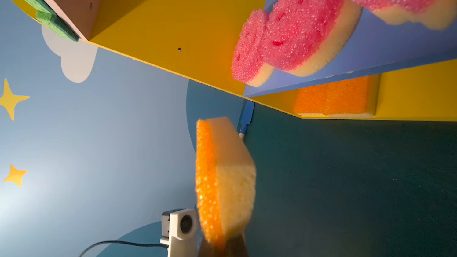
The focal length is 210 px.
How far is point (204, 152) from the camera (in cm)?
8.6
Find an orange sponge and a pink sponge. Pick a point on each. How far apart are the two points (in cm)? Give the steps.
Orange sponge: pixel (348, 98), depth ≈ 29.5 cm
Pink sponge: pixel (315, 14), depth ≈ 17.1 cm
Difference in the image plane ≈ 12.1 cm
Depth difference = 29.5 − 17.1 = 12.4 cm
Distance = √(difference in the image plane² + depth difference²) = √(12.1² + 12.4²) = 17.3 cm
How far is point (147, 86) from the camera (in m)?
0.70
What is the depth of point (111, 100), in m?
0.68
